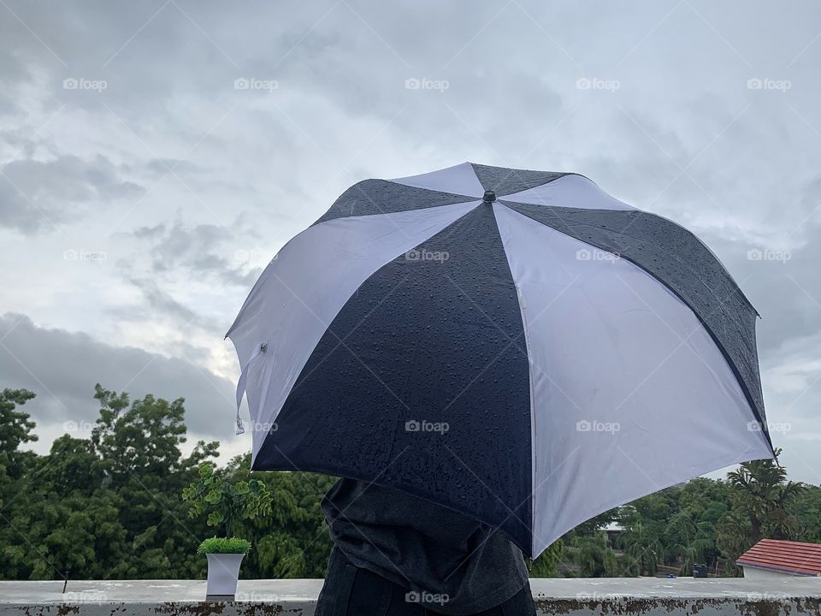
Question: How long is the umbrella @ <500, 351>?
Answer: roughly 100 cm

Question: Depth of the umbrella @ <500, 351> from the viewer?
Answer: roughly 175 cm

